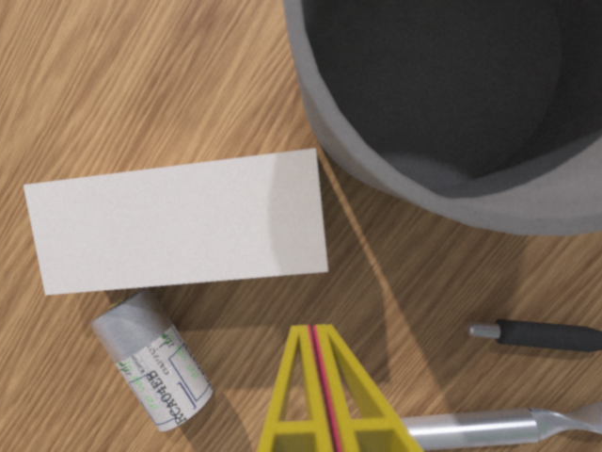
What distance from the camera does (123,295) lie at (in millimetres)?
169

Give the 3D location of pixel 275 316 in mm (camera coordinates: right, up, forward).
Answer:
(-11, -37, 168)

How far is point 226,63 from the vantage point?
15.3cm

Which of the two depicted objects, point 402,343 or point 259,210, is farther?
point 402,343

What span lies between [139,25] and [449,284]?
0.156 m

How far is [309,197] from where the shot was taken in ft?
0.418

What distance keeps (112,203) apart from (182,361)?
66 millimetres

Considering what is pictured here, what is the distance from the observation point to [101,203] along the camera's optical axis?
0.426 ft

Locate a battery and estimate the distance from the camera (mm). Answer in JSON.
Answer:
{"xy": [153, 359], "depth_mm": 147}

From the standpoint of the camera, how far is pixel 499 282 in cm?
16.2

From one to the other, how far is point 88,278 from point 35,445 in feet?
0.365

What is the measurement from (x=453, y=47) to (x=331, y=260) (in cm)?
8.7

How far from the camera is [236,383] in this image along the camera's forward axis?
17.3cm

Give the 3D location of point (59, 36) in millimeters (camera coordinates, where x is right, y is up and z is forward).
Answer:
(-95, 75, 153)

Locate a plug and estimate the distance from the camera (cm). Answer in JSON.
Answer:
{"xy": [543, 335], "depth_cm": 15.5}

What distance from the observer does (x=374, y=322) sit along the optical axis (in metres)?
0.166

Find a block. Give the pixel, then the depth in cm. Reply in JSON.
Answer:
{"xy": [180, 224], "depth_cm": 13.0}

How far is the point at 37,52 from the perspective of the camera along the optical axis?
155 mm
